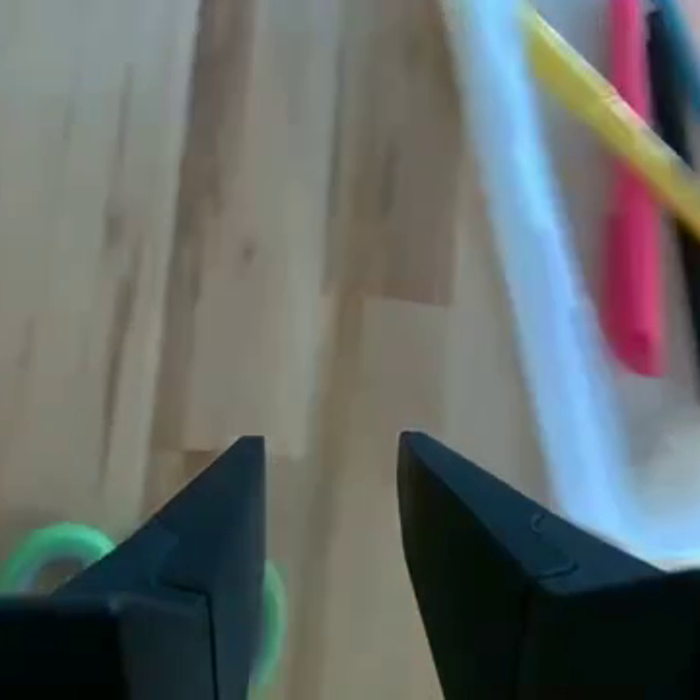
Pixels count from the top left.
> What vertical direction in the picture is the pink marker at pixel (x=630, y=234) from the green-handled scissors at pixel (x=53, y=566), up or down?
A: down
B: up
B
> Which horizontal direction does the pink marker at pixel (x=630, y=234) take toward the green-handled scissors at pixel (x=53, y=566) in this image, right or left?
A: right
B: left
B
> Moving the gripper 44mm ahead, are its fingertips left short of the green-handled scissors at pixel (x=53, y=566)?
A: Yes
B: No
B
